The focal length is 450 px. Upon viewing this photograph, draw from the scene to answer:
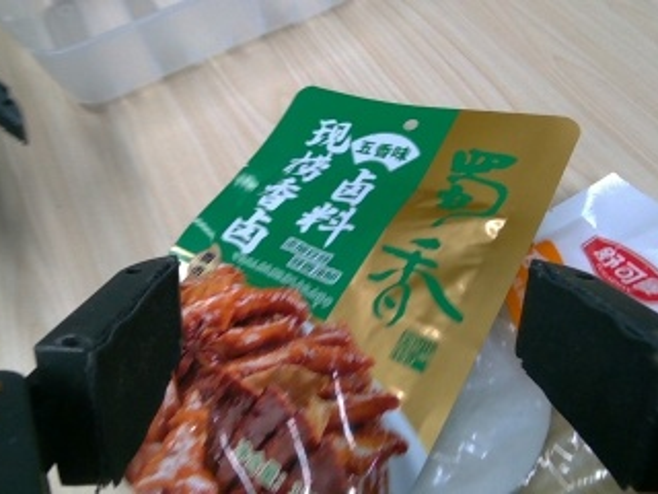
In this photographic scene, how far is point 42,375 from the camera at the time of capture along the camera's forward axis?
59 millimetres

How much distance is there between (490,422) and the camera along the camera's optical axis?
165mm

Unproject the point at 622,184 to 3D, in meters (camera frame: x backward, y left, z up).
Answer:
(-0.230, -0.146, 0.031)

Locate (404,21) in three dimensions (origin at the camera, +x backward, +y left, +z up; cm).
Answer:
(-31.8, -5.3, 15.9)

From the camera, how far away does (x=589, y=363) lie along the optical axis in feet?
0.253

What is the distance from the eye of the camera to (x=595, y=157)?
0.263 m

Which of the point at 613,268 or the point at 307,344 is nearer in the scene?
the point at 307,344

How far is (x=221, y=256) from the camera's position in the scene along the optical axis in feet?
0.723

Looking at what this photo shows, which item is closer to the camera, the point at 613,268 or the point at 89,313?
the point at 89,313

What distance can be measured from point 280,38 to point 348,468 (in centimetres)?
27.6

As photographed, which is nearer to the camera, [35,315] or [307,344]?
[307,344]

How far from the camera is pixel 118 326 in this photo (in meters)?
0.066

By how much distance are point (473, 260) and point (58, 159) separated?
0.819 feet

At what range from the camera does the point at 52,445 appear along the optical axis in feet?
0.203

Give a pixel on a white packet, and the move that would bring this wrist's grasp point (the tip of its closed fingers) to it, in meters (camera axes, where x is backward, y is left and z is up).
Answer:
(638, 252), offset (-0.097, -0.138, 0.004)

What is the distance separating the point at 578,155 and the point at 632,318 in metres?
0.225

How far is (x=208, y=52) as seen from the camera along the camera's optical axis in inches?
11.46

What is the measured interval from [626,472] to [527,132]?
17.7 cm
